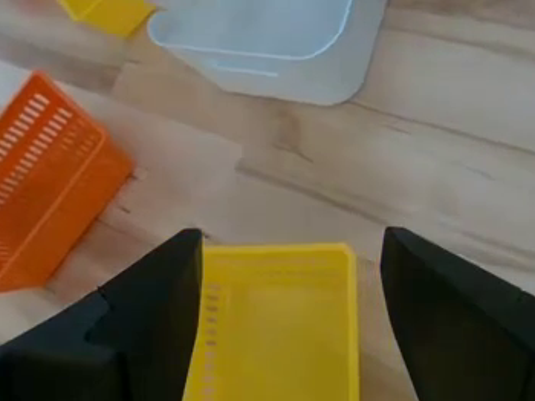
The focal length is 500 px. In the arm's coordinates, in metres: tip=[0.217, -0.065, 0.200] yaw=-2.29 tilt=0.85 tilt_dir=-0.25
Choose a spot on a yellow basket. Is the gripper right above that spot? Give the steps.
Yellow basket: at (100, 3)
Spot straight below the gripper: (434, 321)
Offset right in the image ~ -0.221 m
Offset up in the image ~ 0.251 m
Image right, in the arm's axes = (cos(yaw), sin(yaw)) = (cos(-2.29), sin(-2.29)) = (-0.659, -0.752)
Image up, in the arm's axes = (-sin(yaw), cos(yaw)) = (0.752, -0.659)
Move = offset right * image right + offset up * image up = -0.221 * (-0.659, -0.752) + 0.251 * (0.752, -0.659) = (0.334, 0.001) m
New position = tip + move = (0.217, -0.065) + (0.334, 0.001) = (0.551, -0.064) m
Length of the move = sqrt(0.334**2 + 0.001**2) = 0.334 m
Lined up (within 0.02 m)? 0.334 >= 0.02, so no
